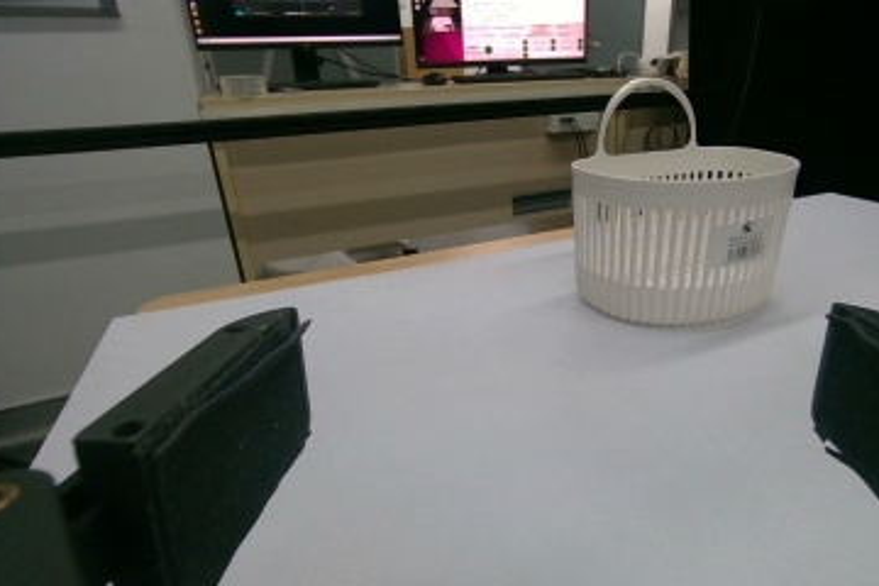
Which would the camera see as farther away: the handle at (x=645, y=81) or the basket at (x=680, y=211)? The handle
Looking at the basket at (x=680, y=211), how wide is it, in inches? 5.6 in
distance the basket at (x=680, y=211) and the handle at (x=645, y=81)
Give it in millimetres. 133 mm
